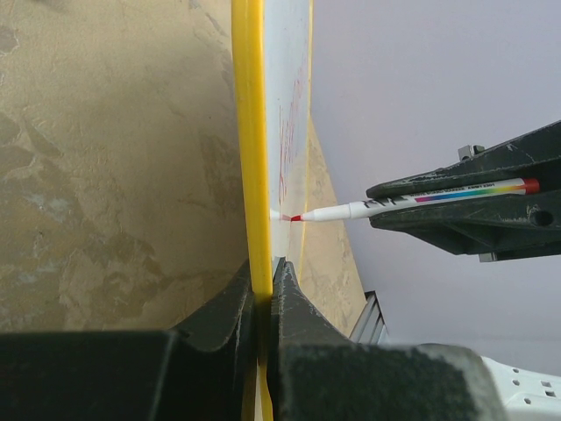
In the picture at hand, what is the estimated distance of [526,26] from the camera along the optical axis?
547mm

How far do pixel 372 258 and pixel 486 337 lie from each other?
0.253 meters

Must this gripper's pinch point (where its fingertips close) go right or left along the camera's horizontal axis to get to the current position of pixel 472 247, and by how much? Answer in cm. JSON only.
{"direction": "right", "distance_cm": 12.3}

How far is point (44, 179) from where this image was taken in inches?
6.89

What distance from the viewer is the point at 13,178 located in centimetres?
16.2

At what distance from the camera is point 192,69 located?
0.328m

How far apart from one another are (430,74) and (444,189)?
51.2cm

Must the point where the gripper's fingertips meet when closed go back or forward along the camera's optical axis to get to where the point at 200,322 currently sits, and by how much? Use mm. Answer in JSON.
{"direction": "back", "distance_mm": 62}

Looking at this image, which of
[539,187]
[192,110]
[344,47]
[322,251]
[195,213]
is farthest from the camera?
[344,47]

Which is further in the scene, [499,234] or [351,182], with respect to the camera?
[351,182]

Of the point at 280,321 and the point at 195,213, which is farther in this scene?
the point at 195,213

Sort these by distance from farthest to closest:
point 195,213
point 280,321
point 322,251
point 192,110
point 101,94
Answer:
1. point 322,251
2. point 192,110
3. point 195,213
4. point 101,94
5. point 280,321

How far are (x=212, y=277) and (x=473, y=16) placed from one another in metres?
0.618

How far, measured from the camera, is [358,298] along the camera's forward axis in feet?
2.034

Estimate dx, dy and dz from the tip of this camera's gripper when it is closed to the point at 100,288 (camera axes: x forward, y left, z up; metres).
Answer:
(0.038, 0.094, -0.017)

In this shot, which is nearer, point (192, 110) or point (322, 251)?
point (192, 110)

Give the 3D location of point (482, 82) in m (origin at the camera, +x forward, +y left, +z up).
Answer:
(0.579, -0.336, 0.223)

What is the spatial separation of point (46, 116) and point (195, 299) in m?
0.148

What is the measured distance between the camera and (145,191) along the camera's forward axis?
23.3 cm

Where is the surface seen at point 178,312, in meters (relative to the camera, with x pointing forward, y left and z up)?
(0.231, 0.073, -0.067)

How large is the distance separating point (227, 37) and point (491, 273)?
1.912ft

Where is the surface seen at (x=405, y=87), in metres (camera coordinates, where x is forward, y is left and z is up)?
(0.625, -0.220, 0.232)

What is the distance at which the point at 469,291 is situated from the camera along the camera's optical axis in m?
0.631

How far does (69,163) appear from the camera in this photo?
0.623ft

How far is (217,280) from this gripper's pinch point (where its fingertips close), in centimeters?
14.1

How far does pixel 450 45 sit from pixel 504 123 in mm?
165

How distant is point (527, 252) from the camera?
0.197 metres
